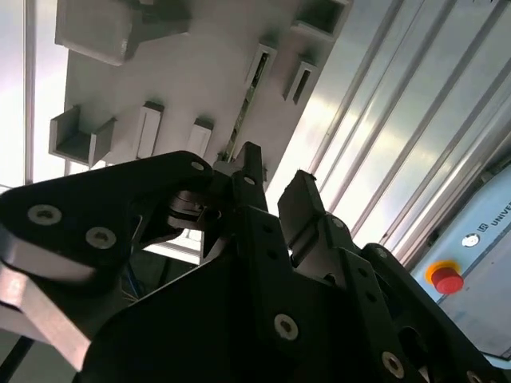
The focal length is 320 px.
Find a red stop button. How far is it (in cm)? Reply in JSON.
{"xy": [448, 282], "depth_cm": 33.4}
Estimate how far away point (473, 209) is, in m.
0.312
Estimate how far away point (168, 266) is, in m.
1.397
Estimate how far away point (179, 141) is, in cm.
30.3
